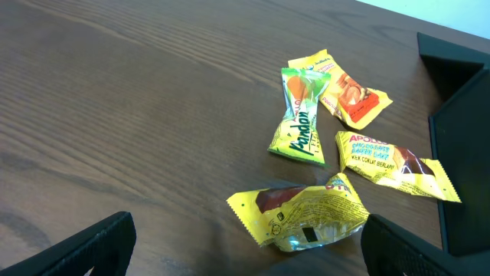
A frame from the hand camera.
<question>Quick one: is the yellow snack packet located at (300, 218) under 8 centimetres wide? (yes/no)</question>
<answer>yes</answer>
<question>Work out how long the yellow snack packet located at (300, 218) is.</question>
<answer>~8.9 centimetres</answer>
